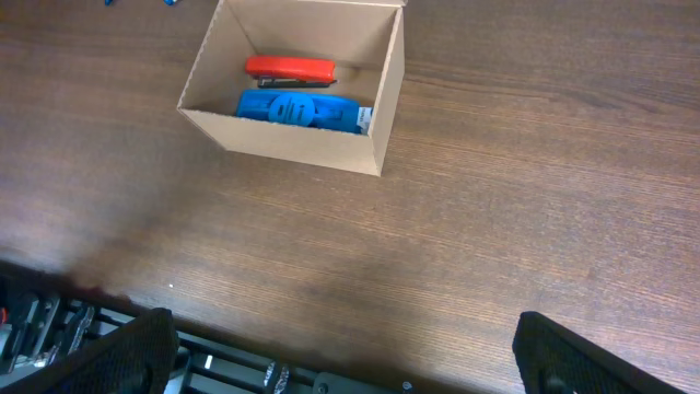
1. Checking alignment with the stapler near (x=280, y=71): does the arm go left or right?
left
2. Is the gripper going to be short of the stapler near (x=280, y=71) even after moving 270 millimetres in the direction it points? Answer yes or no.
yes
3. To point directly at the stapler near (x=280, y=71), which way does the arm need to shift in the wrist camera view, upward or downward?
up
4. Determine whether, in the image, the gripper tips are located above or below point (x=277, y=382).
above
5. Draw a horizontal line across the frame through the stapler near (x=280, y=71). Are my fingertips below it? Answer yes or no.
yes
